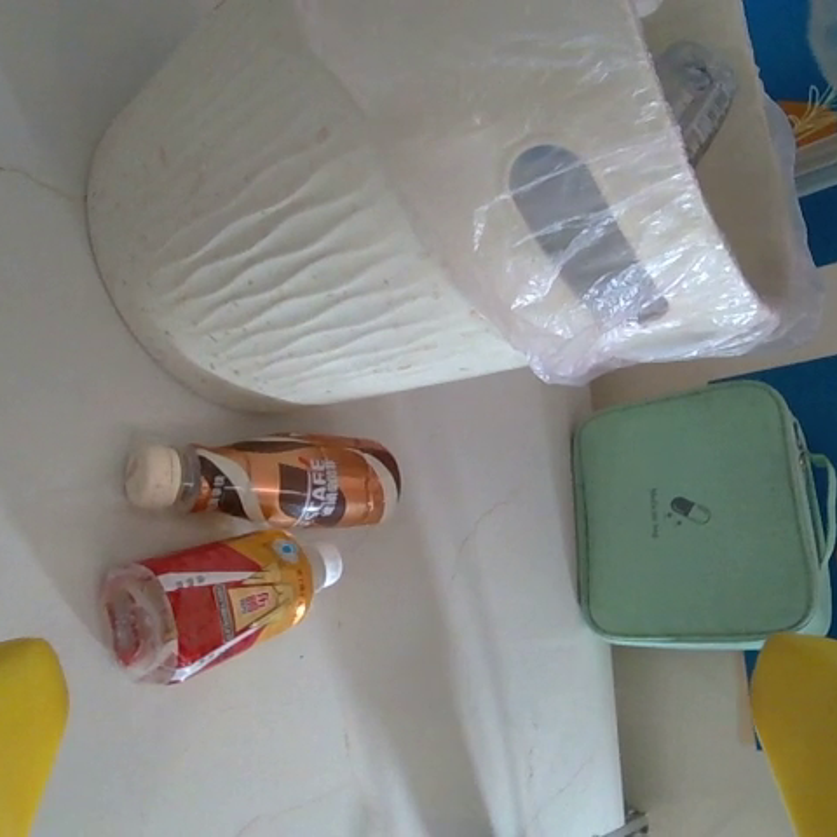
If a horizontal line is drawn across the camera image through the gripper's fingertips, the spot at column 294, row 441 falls above it.
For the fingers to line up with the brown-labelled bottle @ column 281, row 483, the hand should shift 2.6 in left.
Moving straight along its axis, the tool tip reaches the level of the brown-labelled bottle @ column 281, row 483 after 10.2 in.
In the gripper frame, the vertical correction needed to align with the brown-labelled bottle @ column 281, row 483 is 5.0 in down.
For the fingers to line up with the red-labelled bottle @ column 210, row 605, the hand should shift 3.5 in left.
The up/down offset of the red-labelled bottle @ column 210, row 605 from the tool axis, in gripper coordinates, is 5.8 in down.
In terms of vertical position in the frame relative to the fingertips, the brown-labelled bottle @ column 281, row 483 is further up.
